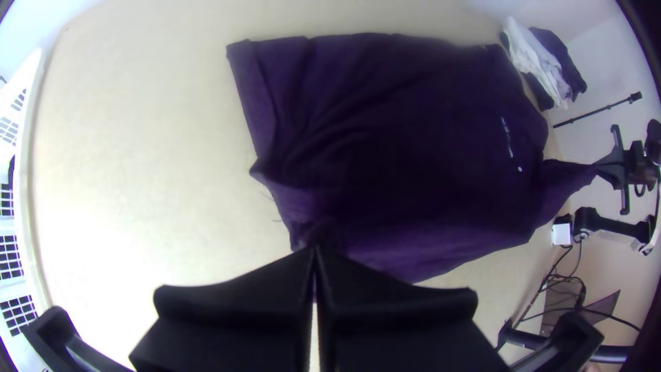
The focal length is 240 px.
how far between the spot at pixel (184, 243) and the spot at pixel (153, 213)
Give it in cm.
3.8
Quick one: the spot at pixel (213, 103) or the spot at pixel (488, 69), which is farther out from the camera?
spot at pixel (488, 69)
Tell me if the spot at pixel (250, 151) is nearer to the camera than 14 cm. Reply YES or NO.
NO
Depth of the spot at pixel (184, 243) from the viewer, in cm?
17.5
Distance from the spot at pixel (264, 108) to the spot at pixel (488, 69), in cm?
39.1
What's the distance from my viewpoint to the spot at pixel (264, 108), in cm?
19.4
